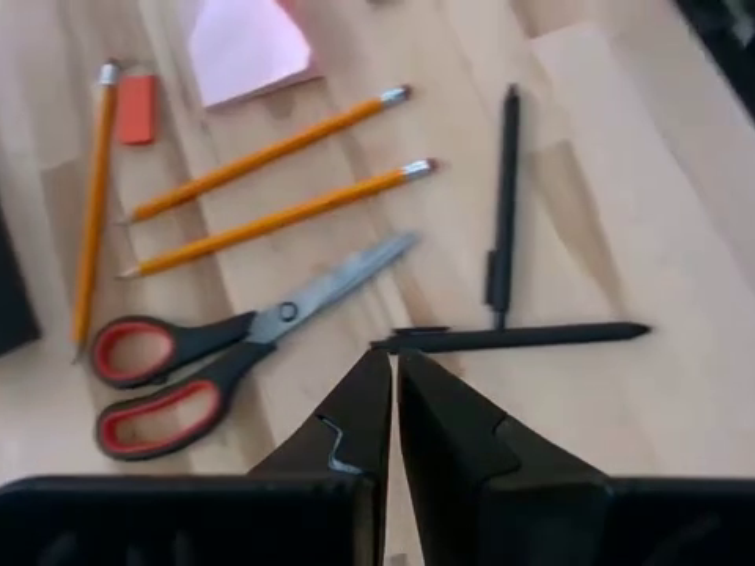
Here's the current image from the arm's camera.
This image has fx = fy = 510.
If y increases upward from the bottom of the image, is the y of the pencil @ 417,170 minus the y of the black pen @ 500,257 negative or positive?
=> positive
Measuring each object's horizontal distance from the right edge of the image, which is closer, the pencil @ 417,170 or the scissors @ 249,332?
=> the pencil
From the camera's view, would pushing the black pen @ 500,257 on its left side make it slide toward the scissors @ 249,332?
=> no
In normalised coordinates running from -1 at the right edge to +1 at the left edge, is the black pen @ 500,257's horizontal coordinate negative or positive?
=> negative
